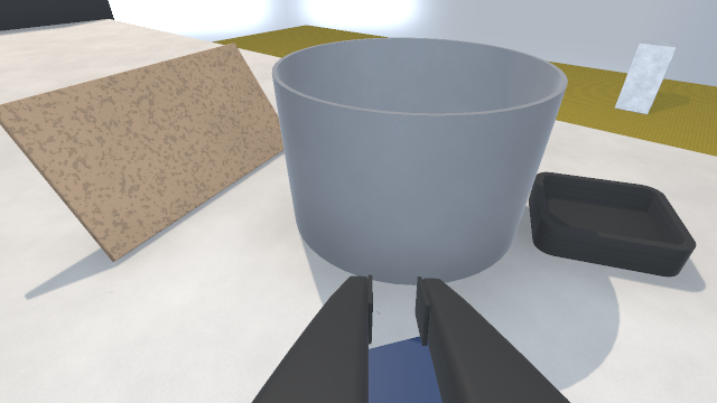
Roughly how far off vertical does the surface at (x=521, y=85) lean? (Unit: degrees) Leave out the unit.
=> 2
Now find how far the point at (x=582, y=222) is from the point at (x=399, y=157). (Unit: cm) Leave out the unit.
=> 14.4
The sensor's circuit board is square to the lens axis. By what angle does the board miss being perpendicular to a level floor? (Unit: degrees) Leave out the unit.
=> 34
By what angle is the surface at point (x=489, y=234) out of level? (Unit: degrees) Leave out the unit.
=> 87
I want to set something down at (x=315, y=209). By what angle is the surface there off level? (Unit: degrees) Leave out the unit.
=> 87
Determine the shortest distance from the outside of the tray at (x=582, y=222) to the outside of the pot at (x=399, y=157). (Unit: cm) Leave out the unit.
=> 0.8
